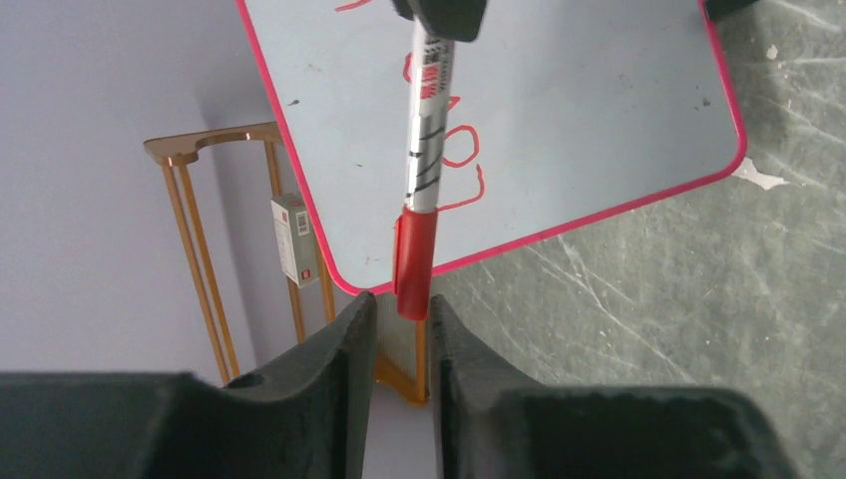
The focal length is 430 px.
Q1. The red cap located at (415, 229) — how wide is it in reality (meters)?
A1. Approximately 0.012 m.

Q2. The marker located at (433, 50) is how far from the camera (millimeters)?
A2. 102 mm from the camera.

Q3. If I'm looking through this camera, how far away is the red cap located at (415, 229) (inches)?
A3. The red cap located at (415, 229) sits about 5.1 in away.

